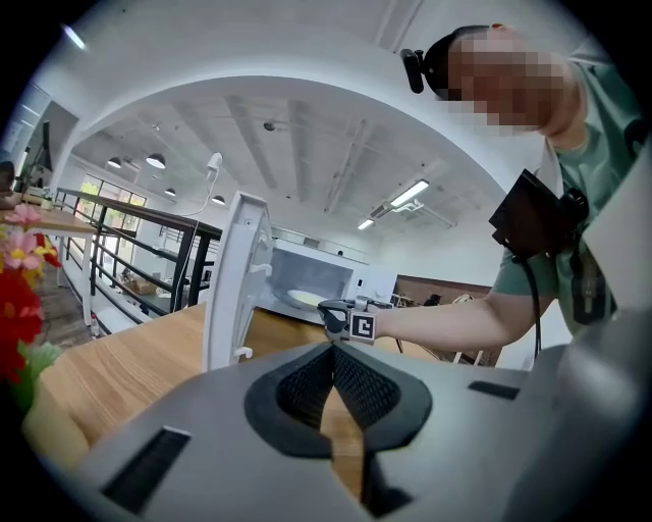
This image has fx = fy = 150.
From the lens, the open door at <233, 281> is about 0.142 meters away.
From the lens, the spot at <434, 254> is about 3.595 meters away.
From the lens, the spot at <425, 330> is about 0.260 meters away.
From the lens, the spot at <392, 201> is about 3.236 meters away.
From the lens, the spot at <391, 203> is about 3.308 meters away.
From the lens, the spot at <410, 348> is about 0.512 meters away.
